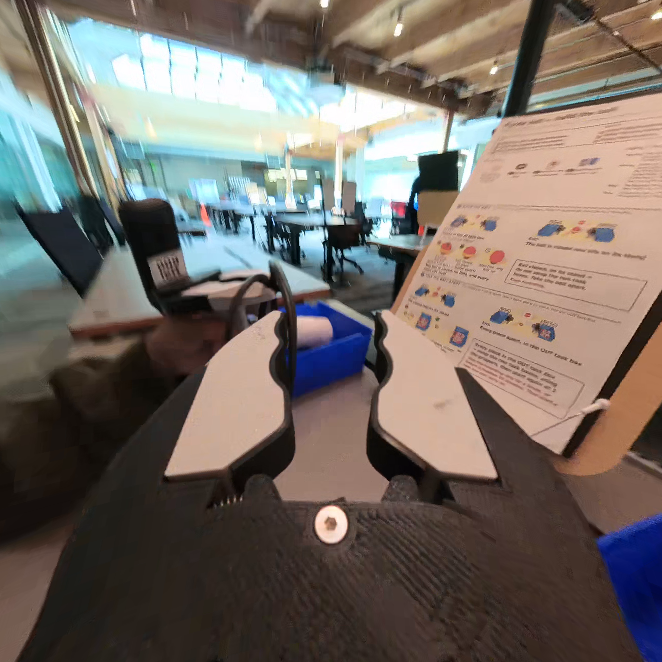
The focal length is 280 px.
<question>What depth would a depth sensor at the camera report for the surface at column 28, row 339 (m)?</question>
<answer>The surface at column 28, row 339 has a depth from the camera of 2.19 metres.</answer>
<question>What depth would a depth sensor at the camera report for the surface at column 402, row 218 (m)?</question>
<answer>The surface at column 402, row 218 has a depth from the camera of 4.45 metres.</answer>
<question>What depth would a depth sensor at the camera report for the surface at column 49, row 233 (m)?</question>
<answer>The surface at column 49, row 233 has a depth from the camera of 1.03 metres.</answer>
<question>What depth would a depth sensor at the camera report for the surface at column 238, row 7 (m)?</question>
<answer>The surface at column 238, row 7 has a depth from the camera of 3.95 metres.</answer>
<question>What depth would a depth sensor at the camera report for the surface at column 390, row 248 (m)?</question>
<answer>The surface at column 390, row 248 has a depth from the camera of 2.16 metres.</answer>
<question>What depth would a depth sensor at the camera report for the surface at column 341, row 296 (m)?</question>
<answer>The surface at column 341, row 296 has a depth from the camera of 3.33 metres.</answer>
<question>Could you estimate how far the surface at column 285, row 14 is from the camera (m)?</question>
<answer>Measured from the camera, the surface at column 285, row 14 is 4.09 metres away.</answer>
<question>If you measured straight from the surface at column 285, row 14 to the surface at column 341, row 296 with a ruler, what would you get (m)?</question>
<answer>Measured point to point, the surface at column 285, row 14 and the surface at column 341, row 296 are 4.38 metres apart.</answer>
